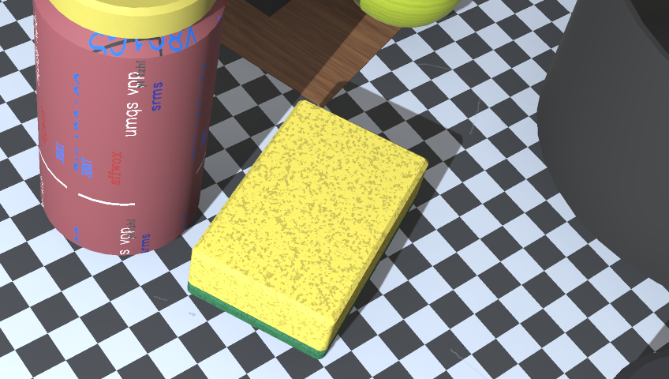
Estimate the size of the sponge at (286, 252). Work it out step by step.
Physical span: about 10.5 cm
Endpoints: (247, 322), (360, 127)
Apparent span = sqrt((360 - 247)^2 + (322 - 127)^2) = 225 px
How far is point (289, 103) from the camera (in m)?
0.595
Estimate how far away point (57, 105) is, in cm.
45.4
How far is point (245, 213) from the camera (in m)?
0.512
